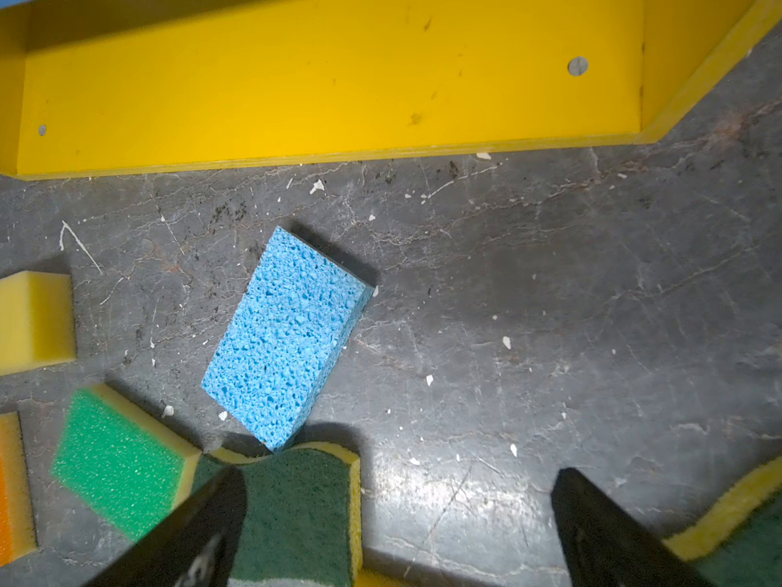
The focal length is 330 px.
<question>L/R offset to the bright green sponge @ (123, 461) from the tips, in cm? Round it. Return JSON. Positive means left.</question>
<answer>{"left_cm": 20}</answer>
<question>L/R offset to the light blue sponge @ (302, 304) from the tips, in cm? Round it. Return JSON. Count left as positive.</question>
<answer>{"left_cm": 6}</answer>
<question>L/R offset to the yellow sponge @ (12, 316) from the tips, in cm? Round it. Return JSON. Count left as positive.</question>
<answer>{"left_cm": 31}</answer>
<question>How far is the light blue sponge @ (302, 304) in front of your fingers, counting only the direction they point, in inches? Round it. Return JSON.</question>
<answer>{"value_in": 5}</answer>
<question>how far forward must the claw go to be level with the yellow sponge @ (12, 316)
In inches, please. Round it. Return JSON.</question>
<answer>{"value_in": 7}</answer>
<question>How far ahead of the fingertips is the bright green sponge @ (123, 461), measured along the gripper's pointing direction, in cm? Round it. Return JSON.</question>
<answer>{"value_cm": 10}</answer>
